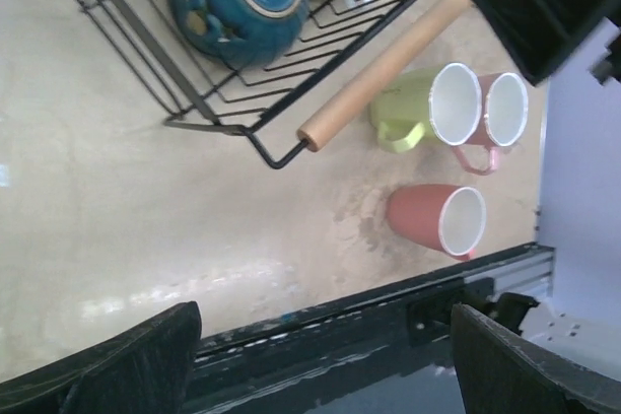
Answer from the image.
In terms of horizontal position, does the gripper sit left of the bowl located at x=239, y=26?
No

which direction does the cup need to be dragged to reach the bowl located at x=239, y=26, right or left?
Left

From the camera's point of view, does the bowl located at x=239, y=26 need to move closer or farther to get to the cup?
Farther

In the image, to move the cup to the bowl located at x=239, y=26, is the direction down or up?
Up

